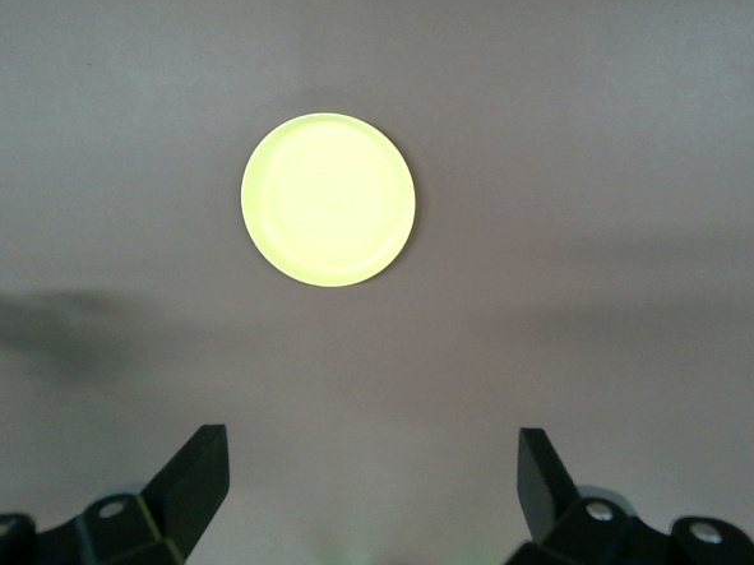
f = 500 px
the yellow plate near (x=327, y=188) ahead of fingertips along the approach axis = 38.3 centimeters.
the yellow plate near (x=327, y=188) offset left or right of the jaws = 7.6 centimeters to the left.
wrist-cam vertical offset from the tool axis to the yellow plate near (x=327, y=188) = 9.5 centimeters up.
